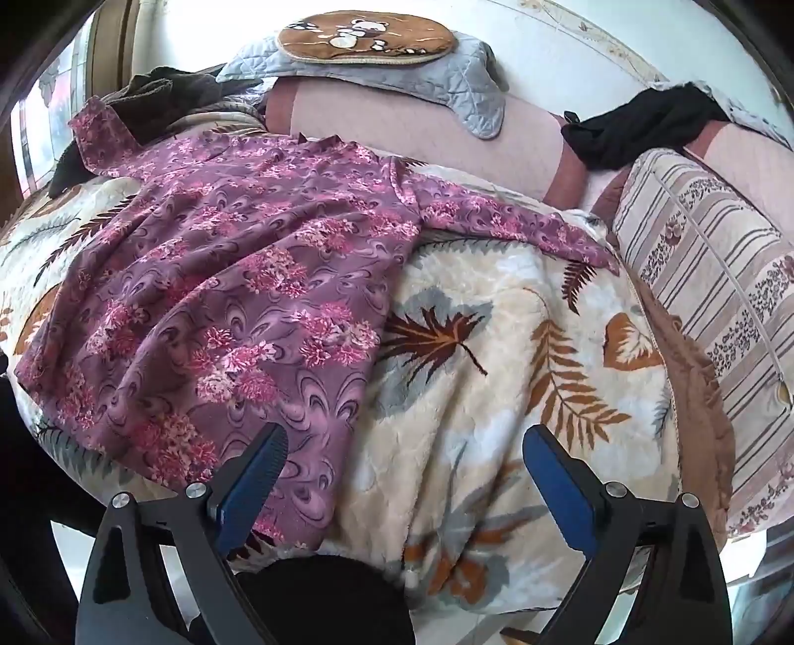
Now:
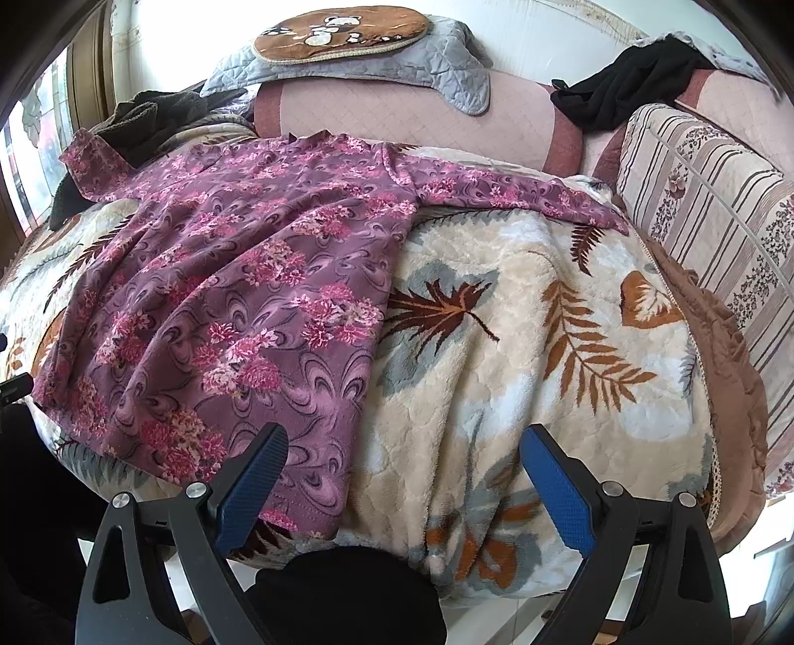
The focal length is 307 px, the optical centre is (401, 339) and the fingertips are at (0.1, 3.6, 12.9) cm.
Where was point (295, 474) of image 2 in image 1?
[285, 487]
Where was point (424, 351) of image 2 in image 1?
[415, 378]
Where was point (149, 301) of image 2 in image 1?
[146, 295]
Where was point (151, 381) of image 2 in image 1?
[145, 382]
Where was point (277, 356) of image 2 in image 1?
[274, 370]
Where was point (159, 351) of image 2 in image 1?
[155, 351]
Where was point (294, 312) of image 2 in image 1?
[294, 327]
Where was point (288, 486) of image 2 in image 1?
[277, 498]
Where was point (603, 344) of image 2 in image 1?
[583, 384]
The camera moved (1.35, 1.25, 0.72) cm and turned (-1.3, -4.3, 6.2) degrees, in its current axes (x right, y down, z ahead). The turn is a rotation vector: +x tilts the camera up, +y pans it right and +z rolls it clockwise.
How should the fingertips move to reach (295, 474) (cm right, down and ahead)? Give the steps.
Same point in image 1: (285, 487)
Lens distortion: large, but it has little effect on this depth
Corrected for the turn = (285, 487) rotated by (1.3, 4.3, -6.2) degrees = (327, 485)
Parallax in x = 327 - 295 = 32 px
Pixels from centre = 327 - 401 = -74 px
Depth = (focal length * move right - pixels from centre * move ahead) / parallax = (307 * 1.35 - (-74) * 0.72) / 32 = (414.45 - (-53.28)) / 32 = 467.73 / 32 = 14.6 cm
Right of the camera ~ -5.7 cm
Down from the camera ~ 7.2 cm
Offset = (right, down, depth) - fingertips = (-5.7, 7.2, 14.6) - (0.1, 3.6, 12.9) = (-5.8, 3.6, 1.7) cm
Between the fingers? no
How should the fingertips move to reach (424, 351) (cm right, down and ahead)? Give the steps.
Same point in image 1: (415, 378)
Lens distortion: small
Corrected for the turn = (415, 378) rotated by (1.3, 4.3, -6.2) degrees = (442, 368)
Parallax in x = 442 - 424 = 18 px
Pixels from centre = 442 - 401 = 41 px
Depth = (focal length * move right - pixels from centre * move ahead) / parallax = (307 * 1.35 - 41 * 0.72) / 18 = (414.45 - 29.52) / 18 = 384.93 / 18 = 21.4 cm
Right of the camera = (x - centre x) * depth / focal length = (424 - 401) * 21.4 / 307 = 1.6 cm
Down from the camera = (y - centre y) * depth / focal length = (351 - 339) * 21.4 / 307 = 0.8 cm
Offset = (right, down, depth) - fingertips = (1.6, 0.8, 21.4) - (0.1, 3.6, 12.9) = (1.5, -2.8, 8.5) cm
Between the fingers? no
